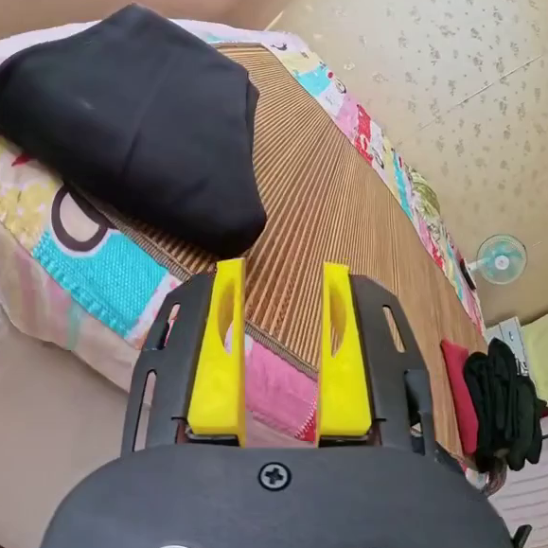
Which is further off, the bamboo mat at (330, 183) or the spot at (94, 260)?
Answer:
bamboo mat
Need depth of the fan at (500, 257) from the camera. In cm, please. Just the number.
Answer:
163
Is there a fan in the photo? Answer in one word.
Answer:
Yes
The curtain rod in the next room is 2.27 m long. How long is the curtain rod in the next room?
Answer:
The curtain rod in the next room is 2.27 m long.
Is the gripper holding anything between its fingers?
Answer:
No, there is nothing held between its fingers.
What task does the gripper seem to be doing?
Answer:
Folding or stacking clothes
